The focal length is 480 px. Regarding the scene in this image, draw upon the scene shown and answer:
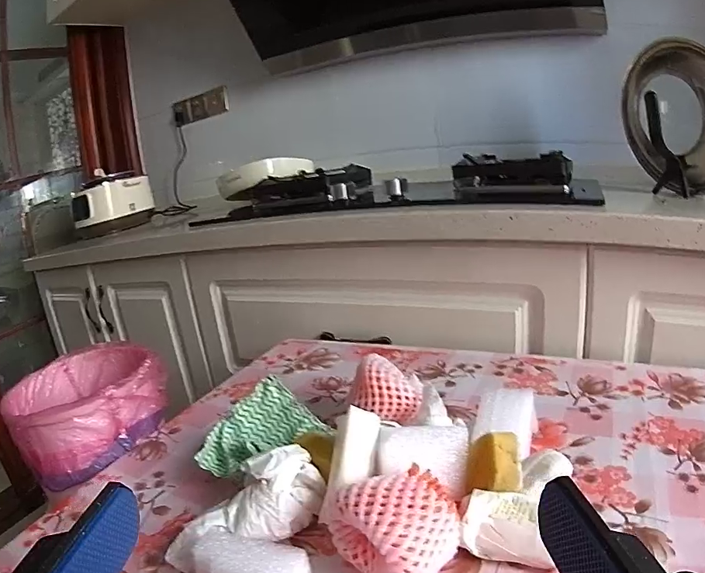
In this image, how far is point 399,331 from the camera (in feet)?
2.47

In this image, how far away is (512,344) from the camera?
66.9 centimetres

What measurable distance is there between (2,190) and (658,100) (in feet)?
6.15

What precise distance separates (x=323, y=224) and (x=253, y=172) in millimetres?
488

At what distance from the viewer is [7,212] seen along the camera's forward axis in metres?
1.35

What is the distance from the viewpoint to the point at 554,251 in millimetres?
602

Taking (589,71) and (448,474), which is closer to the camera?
(448,474)

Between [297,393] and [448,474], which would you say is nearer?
[448,474]

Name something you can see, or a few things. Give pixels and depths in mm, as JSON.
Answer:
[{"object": "stove", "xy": [400, 193], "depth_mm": 782}]

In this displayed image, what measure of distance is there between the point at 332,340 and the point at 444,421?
1.320ft

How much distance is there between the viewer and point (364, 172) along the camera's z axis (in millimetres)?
1086

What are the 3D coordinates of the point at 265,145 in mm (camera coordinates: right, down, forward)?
(-267, -447, 1446)

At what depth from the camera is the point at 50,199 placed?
150.8 cm

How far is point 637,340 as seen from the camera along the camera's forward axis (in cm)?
57.8

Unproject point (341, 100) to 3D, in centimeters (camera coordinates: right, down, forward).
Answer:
(-2.8, -52.9, 128.8)

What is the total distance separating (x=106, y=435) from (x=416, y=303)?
0.48 m

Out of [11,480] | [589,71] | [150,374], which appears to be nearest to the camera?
[150,374]

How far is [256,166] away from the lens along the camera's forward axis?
1.14 metres
